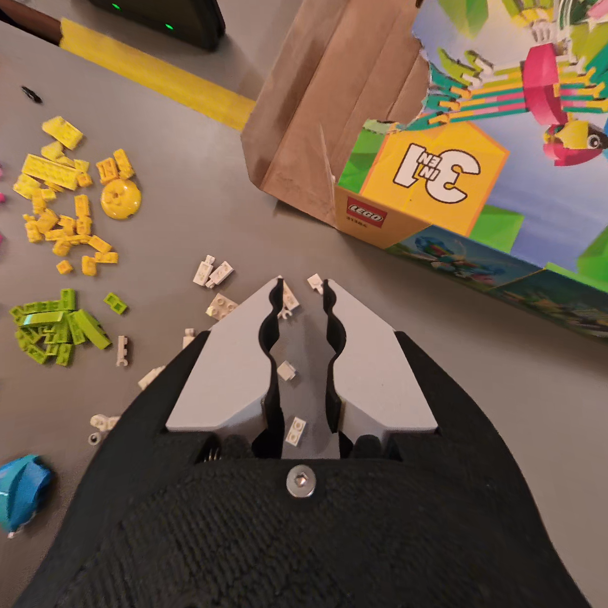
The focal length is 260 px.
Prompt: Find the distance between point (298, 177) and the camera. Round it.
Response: I'd say 17 centimetres.

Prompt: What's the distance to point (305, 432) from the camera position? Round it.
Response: Somewhere near 17 centimetres.

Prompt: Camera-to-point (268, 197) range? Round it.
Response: Somewhere near 18 centimetres.

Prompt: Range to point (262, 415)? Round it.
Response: I'd say 7 centimetres.

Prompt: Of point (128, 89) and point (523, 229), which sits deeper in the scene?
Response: That's point (128, 89).

